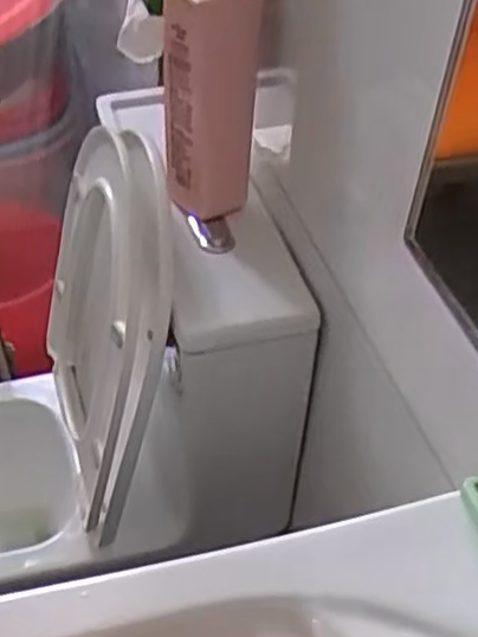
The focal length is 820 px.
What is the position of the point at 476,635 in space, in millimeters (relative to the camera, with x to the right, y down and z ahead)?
(146, 194, 494)

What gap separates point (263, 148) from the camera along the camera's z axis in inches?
46.00

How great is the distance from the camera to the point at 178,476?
1184 mm

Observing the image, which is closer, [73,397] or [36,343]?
[73,397]

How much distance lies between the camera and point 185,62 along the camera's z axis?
886 millimetres

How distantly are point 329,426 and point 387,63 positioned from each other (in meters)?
0.492

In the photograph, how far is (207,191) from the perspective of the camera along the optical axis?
948 mm

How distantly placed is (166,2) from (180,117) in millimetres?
112

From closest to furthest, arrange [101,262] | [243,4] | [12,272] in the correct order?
[243,4], [101,262], [12,272]

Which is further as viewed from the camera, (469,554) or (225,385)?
(225,385)

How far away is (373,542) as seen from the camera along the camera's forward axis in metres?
0.544

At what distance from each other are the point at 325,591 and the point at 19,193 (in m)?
1.388

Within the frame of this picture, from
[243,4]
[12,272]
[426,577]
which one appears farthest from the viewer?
[12,272]

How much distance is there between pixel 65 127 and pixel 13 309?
0.390 metres

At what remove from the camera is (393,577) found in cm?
52.6

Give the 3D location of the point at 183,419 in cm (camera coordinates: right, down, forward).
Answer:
(-7.8, 14.5, 115.7)

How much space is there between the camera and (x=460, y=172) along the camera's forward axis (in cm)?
173.6

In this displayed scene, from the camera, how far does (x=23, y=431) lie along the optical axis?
1.233 m

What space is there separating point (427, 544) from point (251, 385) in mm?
585

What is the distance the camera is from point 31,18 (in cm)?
153.3

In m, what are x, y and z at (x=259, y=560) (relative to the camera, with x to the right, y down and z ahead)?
(0.015, 0.162, 0.537)

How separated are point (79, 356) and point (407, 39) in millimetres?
598
